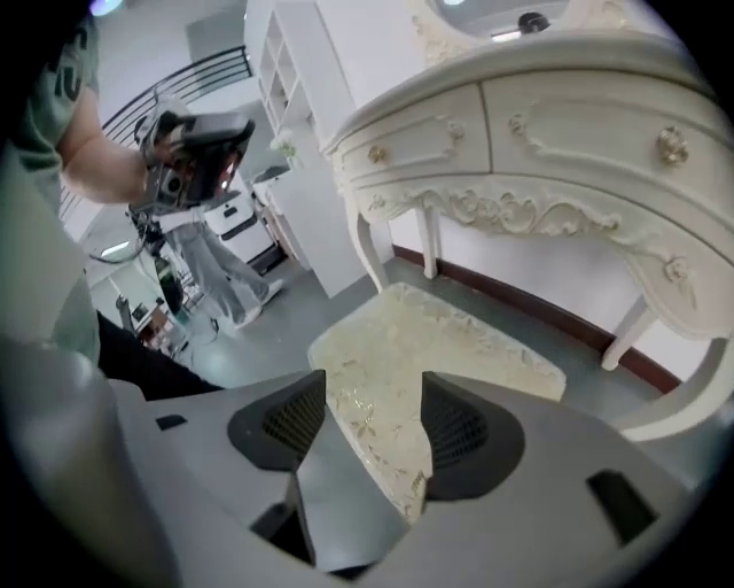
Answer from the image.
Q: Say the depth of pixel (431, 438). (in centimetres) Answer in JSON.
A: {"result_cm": 8}
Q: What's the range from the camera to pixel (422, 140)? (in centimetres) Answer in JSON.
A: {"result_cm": 22}
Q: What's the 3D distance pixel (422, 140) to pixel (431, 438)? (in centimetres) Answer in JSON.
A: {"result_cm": 36}
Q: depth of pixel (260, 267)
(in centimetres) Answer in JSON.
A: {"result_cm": 207}
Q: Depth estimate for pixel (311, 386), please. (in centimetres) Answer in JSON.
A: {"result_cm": 8}
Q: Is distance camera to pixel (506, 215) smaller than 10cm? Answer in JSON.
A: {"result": false}
